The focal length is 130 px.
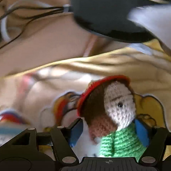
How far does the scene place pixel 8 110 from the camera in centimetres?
18.0

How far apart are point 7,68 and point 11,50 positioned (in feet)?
0.179

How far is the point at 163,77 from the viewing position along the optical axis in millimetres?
240

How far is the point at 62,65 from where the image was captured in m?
0.236

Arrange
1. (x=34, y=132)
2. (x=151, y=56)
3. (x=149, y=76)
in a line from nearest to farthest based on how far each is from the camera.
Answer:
(x=34, y=132), (x=149, y=76), (x=151, y=56)

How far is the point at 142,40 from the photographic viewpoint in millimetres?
220

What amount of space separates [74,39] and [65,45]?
0.099 feet

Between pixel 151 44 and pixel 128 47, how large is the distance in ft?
0.224

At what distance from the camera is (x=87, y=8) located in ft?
0.612

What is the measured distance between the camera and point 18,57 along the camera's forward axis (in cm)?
24.7

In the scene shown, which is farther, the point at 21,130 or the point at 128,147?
the point at 21,130

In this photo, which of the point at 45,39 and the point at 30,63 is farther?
the point at 45,39

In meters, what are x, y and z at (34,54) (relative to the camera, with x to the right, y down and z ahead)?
(-0.105, -0.061, 0.254)

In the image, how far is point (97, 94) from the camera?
14.3cm

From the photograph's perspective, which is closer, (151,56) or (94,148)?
(94,148)

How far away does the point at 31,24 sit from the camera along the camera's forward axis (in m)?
0.321

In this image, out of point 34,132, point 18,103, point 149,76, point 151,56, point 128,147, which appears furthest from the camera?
point 151,56

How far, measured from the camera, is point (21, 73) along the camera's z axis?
0.733ft

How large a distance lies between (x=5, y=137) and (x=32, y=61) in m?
0.147

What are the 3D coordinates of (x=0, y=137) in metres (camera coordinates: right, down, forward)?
(-0.126, 0.072, 0.154)

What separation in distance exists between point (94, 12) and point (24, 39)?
0.187 meters

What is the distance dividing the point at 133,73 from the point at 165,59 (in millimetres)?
114

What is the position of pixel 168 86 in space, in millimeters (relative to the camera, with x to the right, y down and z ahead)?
(162, 1, 227)
